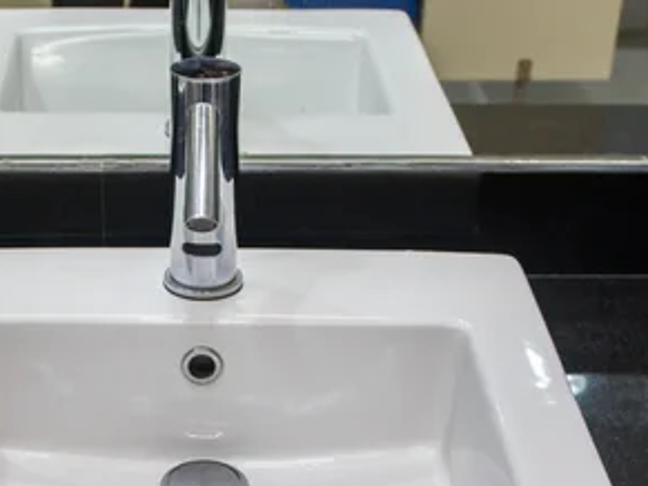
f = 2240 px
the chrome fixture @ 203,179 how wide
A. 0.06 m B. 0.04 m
B. 0.04 m
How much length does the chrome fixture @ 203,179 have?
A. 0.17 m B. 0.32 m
A. 0.17 m
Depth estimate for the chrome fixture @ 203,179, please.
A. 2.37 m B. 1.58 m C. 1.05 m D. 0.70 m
B. 1.58 m
